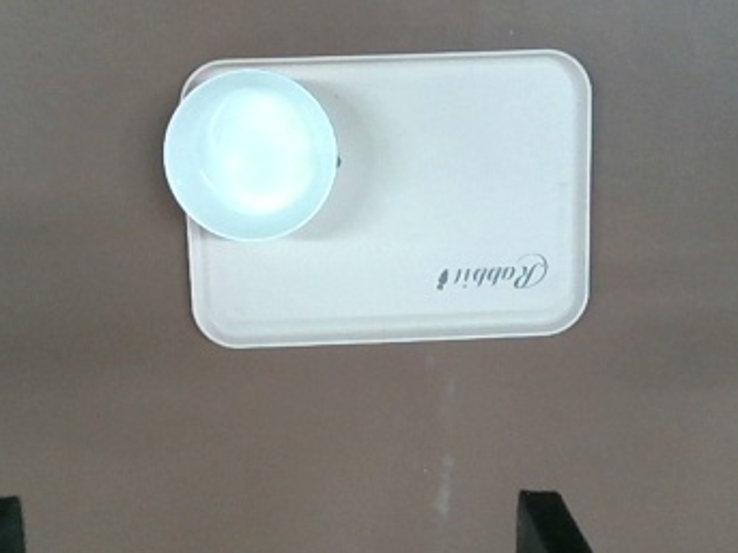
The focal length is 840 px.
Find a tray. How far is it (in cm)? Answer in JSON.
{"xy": [493, 188], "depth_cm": 63.7}
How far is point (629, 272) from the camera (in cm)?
65.1
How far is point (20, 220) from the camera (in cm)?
63.3
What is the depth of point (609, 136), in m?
0.635
